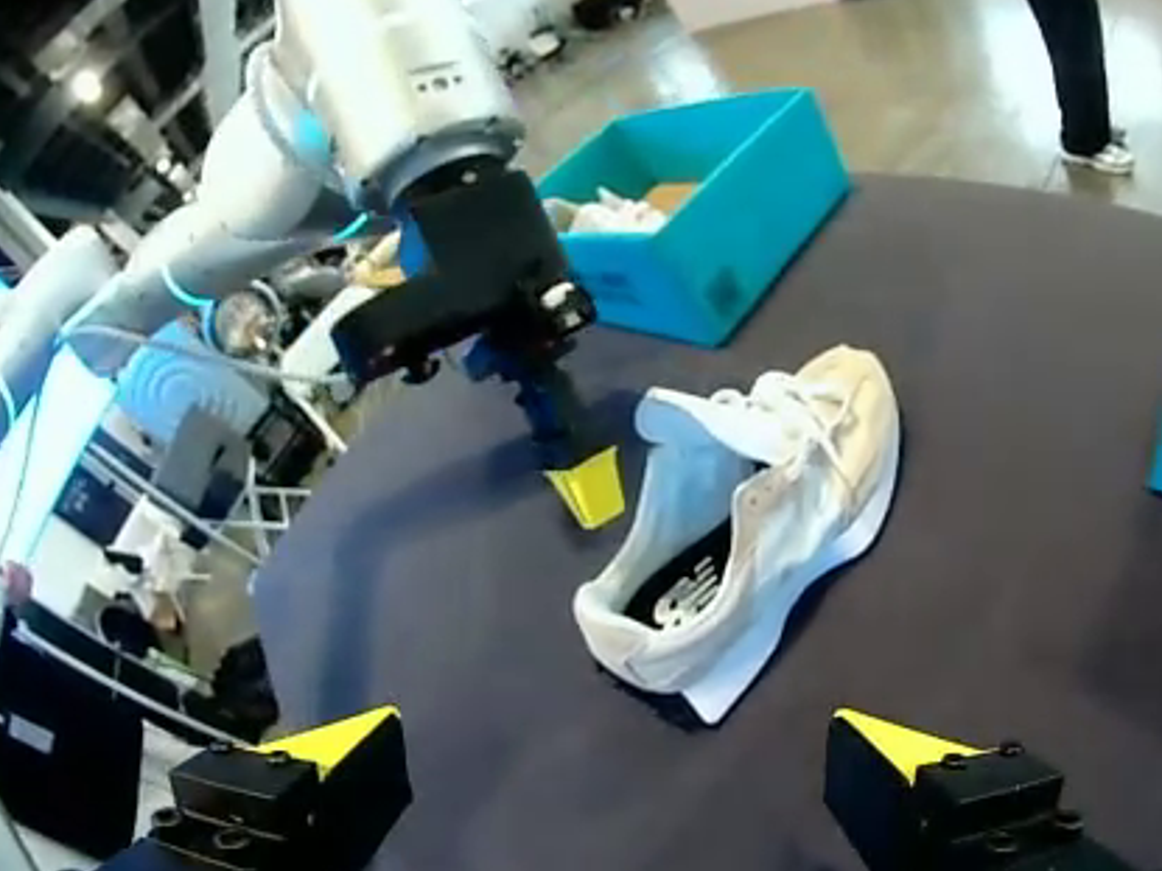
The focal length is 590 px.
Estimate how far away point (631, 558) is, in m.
0.370
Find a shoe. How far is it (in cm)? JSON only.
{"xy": [763, 522], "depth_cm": 31.8}
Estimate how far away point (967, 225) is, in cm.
46.9
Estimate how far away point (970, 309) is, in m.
0.421
